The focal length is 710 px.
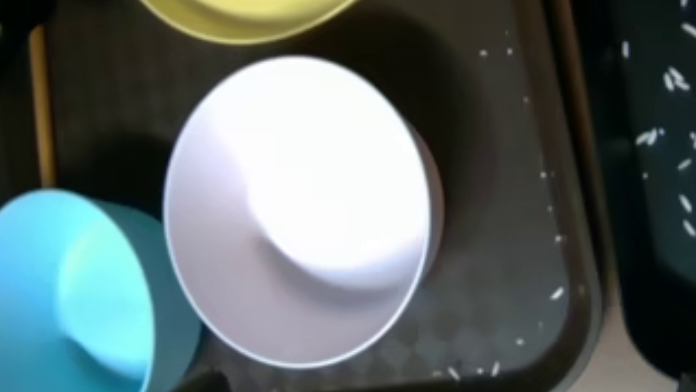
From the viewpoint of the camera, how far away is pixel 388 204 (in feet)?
0.99

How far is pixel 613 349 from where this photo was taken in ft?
0.87

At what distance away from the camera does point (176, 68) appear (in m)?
0.36

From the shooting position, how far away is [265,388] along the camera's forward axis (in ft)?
1.12

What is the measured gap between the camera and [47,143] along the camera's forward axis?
0.40 m

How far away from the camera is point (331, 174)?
31.5 centimetres

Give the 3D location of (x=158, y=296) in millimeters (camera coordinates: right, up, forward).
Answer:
(-78, -42, 313)

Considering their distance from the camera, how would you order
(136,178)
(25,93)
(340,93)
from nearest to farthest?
(340,93), (136,178), (25,93)

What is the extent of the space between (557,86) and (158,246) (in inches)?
7.26

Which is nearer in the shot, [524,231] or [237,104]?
[524,231]

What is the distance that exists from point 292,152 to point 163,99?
8.5 cm

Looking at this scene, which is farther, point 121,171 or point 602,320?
point 121,171

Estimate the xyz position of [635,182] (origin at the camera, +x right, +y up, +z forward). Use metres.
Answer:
(0.109, 0.005, 0.257)

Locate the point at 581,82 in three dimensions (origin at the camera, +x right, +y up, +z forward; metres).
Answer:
(0.090, 0.044, 0.264)

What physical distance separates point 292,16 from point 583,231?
0.16 metres

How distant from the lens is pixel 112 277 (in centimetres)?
38.0

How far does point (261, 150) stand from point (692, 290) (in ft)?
0.62

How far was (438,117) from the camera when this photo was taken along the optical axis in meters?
0.29

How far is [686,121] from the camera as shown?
24.8 centimetres

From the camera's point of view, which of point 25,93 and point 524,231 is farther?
point 25,93

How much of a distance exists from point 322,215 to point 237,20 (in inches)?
3.95

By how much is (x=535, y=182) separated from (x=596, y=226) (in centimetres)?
2.9

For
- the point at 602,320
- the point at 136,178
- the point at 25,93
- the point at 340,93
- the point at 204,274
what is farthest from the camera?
the point at 25,93
